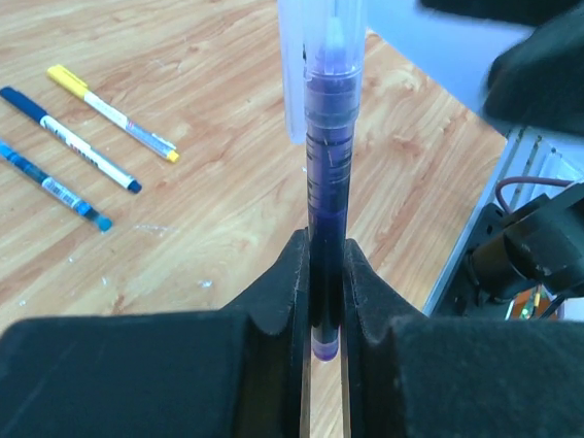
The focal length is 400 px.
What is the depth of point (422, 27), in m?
0.622
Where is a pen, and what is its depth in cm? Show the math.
Pixel: (10, 95)
Opposite edges: (3, 88), (139, 190)
Apparent span = sqrt((139 - 3)**2 + (190 - 88)**2) = 170 px
Real span ~ 14.3 cm
Depth = focal length * real span / apparent span = 400 * 14.3 / 170 = 33.6 cm
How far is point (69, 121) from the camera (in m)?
0.353
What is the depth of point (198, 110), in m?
0.412
